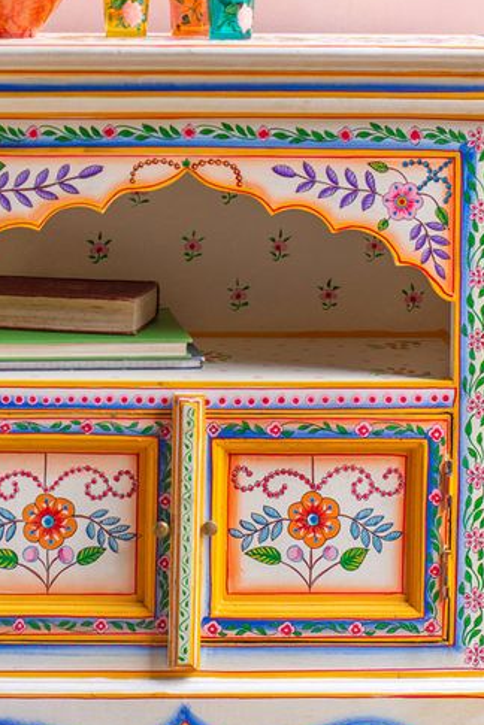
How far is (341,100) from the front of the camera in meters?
2.29

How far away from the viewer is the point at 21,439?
7.75 feet

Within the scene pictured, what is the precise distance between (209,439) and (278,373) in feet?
0.45

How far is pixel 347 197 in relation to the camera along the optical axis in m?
2.34

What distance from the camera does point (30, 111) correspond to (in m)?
2.25

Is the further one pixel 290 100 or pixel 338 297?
pixel 338 297

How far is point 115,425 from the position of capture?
2369mm

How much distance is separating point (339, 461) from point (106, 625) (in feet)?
1.29

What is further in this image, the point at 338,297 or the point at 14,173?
the point at 338,297

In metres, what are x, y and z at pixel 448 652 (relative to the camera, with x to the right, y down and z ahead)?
(0.28, 0.40, 2.46)

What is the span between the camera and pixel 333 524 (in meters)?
2.43

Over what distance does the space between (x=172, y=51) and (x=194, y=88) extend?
0.07 m

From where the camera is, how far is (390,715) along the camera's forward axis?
244cm

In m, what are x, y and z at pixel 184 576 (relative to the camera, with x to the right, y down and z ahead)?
(-0.08, 0.29, 2.38)

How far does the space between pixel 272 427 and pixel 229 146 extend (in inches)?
15.4

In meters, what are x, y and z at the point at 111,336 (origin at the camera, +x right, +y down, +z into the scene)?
(-0.18, -0.04, 2.43)

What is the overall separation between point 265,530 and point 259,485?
6 cm

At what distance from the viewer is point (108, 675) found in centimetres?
243

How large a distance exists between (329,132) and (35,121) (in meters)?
0.39

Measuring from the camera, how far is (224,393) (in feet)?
7.79

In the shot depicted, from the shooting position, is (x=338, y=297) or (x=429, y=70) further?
(x=338, y=297)
